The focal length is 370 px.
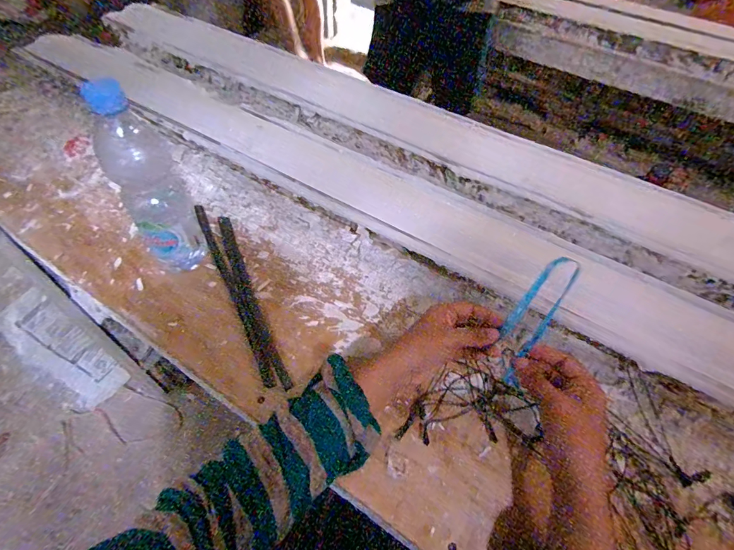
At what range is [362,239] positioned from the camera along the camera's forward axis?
54.5 centimetres

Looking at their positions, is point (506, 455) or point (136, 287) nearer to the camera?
point (506, 455)

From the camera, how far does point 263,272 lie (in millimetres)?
520

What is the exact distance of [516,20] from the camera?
120.1 centimetres

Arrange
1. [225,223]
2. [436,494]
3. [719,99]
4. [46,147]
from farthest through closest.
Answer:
1. [719,99]
2. [46,147]
3. [225,223]
4. [436,494]

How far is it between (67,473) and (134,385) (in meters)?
0.286

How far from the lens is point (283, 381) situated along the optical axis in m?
0.430

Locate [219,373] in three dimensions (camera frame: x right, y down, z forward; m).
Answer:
(-0.171, 0.115, 0.435)

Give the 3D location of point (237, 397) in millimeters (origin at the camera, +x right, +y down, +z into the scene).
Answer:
(-145, 137, 418)

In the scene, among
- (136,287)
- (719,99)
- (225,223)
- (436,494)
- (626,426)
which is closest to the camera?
(436,494)

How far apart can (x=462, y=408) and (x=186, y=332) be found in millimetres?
346

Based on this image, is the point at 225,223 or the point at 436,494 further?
the point at 225,223

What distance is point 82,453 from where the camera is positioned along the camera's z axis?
113.0 cm

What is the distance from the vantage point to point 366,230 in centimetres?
54.5

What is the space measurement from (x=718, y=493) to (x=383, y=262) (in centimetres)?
44.2

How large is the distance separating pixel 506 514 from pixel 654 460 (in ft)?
0.591

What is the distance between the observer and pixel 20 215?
22.37 inches

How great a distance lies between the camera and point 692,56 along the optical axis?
1.098 metres

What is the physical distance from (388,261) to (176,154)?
1.353 ft

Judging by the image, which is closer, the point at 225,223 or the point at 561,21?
the point at 225,223

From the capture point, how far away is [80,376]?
49.63 inches

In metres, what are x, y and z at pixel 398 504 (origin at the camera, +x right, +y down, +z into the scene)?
(0.030, 0.224, 0.363)

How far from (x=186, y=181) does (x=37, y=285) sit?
124.9cm
